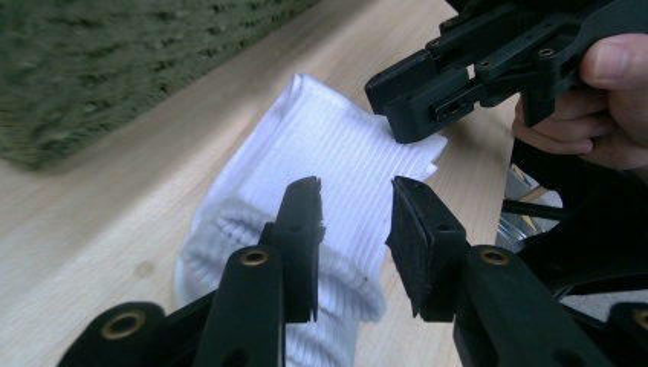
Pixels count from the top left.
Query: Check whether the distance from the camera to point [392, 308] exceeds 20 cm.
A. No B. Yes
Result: A
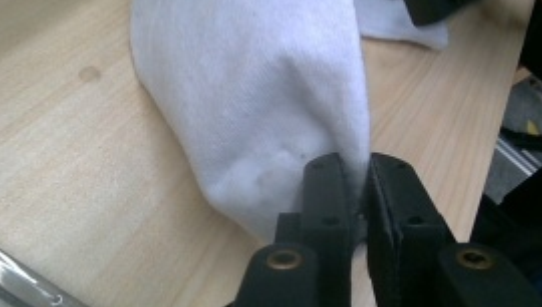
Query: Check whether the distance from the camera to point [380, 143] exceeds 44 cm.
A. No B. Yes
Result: A
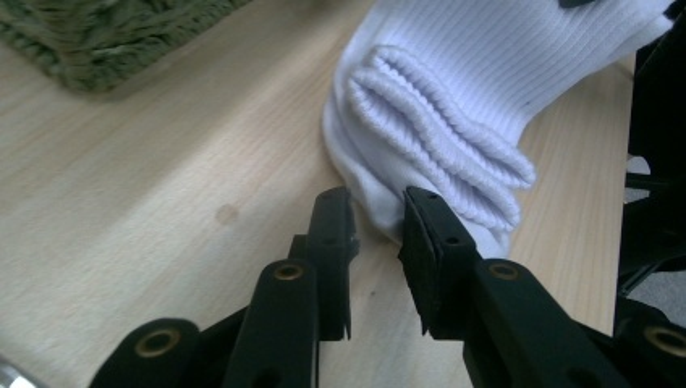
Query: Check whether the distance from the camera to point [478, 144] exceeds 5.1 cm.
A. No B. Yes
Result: B
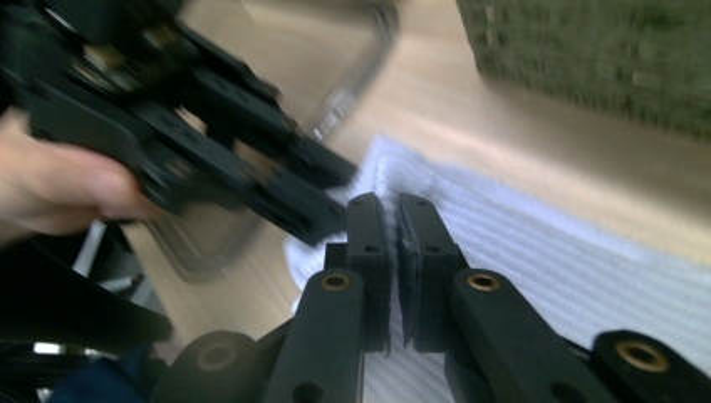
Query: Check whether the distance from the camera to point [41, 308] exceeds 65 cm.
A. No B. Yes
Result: A
